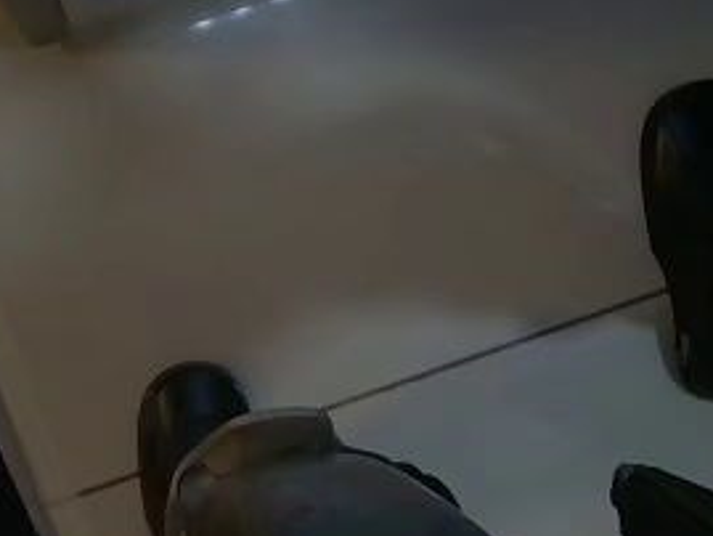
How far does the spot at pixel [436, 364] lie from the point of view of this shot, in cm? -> 63.5
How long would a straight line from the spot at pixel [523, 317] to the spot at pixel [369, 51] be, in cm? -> 17.8
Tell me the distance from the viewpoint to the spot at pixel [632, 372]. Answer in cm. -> 66.1
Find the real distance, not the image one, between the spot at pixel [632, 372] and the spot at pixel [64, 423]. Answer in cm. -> 34.1
